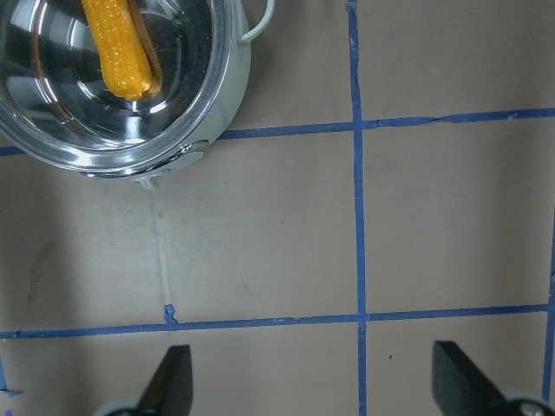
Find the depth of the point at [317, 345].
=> 51.6 cm
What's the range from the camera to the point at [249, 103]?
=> 46.5 cm
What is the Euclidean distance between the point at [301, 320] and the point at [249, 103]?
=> 27.6 cm
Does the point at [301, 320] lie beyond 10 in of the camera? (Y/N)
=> Y
